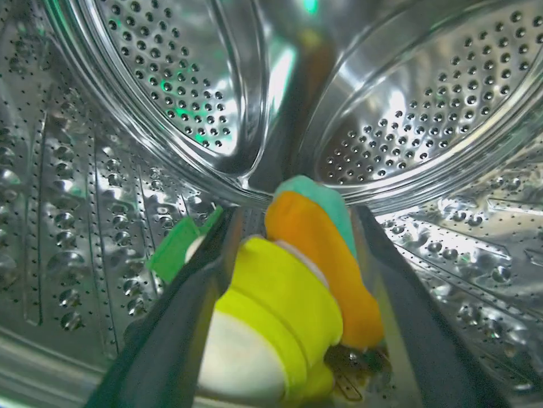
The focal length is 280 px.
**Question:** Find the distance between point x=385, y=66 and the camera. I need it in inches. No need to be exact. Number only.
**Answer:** 11

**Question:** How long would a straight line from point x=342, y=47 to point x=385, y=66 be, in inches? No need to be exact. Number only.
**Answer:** 2

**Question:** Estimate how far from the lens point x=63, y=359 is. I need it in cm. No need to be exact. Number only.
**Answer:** 13

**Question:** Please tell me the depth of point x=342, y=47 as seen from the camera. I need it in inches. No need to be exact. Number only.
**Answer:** 11

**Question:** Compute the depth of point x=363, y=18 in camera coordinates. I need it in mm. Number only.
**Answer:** 251

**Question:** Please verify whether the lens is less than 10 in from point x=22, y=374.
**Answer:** Yep

